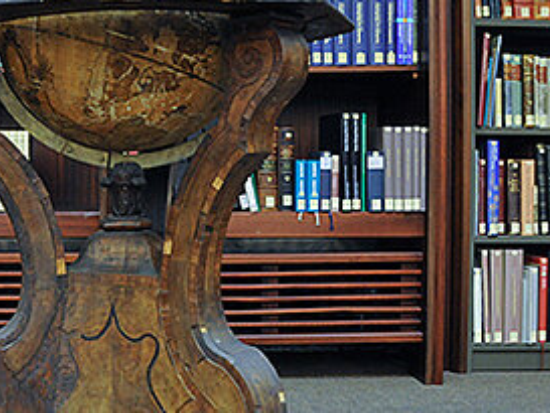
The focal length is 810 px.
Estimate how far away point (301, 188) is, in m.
2.787
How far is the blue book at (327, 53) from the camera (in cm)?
281.2
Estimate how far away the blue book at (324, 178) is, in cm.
278.7
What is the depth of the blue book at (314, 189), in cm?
278.5
